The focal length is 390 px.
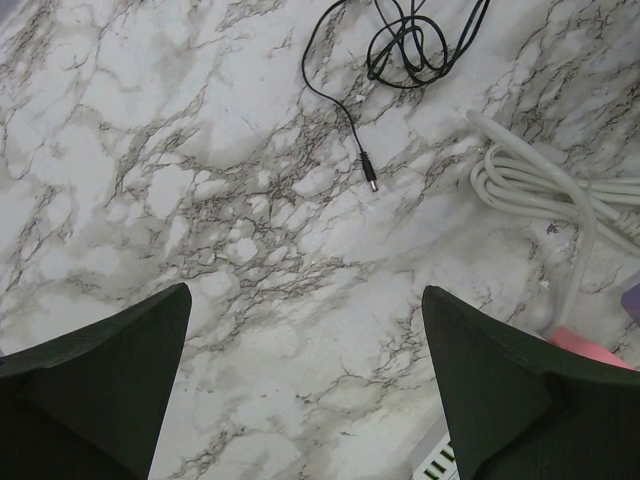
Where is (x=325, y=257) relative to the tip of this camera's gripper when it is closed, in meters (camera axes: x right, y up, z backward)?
(0.009, 0.007, -0.208)

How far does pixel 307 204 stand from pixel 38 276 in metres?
0.303

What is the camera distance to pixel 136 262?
39.2cm

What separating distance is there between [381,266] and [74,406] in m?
0.288

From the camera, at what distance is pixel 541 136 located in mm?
322

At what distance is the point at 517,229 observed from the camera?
328 millimetres

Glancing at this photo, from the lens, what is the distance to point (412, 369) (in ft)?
1.140

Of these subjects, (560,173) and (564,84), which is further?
(564,84)

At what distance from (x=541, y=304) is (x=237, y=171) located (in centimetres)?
29.3

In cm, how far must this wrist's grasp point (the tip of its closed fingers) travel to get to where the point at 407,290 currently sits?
21.4

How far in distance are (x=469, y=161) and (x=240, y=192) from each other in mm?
207

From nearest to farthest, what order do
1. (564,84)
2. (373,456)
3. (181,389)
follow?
(564,84)
(373,456)
(181,389)

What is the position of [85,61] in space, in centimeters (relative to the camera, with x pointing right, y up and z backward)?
(-24.2, 18.7, -39.4)

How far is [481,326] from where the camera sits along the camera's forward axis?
3.96 inches

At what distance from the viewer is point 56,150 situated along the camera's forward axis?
40.4 cm

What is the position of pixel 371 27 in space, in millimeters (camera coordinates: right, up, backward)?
(42, 191, -342)

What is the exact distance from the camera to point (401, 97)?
340 millimetres

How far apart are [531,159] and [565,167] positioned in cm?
4.4

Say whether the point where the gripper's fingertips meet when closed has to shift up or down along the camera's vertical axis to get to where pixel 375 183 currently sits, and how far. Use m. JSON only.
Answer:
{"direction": "up", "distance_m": 0.073}

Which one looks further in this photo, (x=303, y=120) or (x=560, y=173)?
(x=303, y=120)

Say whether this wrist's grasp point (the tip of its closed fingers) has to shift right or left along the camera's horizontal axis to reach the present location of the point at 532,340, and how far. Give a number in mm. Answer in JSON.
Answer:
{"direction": "right", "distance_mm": 57}

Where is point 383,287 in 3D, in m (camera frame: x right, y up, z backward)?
(0.053, -0.038, -0.349)

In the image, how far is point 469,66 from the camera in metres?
0.329

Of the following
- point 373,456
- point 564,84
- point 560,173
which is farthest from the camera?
point 373,456

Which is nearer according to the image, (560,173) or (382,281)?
(560,173)

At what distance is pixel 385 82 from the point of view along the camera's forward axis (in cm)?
34.1

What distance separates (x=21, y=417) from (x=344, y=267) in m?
0.297
